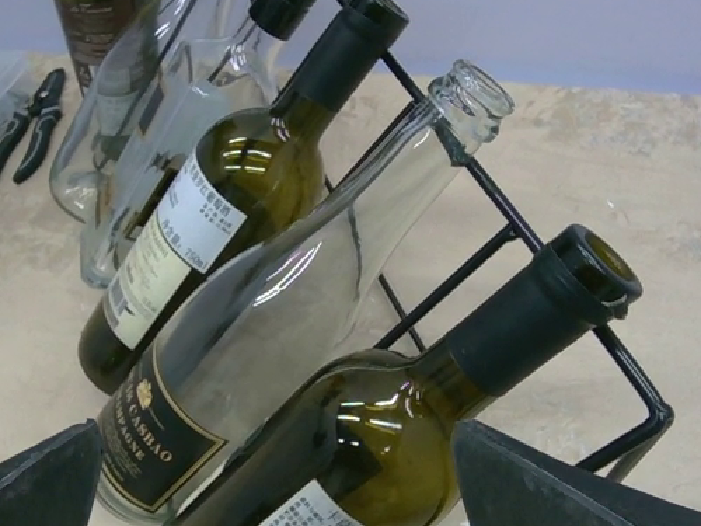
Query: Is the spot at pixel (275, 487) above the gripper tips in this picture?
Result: No.
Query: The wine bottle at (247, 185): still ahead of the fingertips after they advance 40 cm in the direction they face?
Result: no
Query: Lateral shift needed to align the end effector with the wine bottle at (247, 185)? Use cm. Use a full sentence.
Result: The left/right displacement of the wine bottle at (247, 185) relative to the tool tip is 1.5 cm left.
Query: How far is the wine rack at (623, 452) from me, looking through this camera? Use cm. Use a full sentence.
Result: From the look of it, the wine rack at (623, 452) is 18.6 cm from the camera.
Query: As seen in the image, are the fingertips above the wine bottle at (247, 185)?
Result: No.
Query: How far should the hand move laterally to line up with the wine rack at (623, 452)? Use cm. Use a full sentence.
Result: The side-to-side move that centers the gripper on the wine rack at (623, 452) is 10.7 cm right.
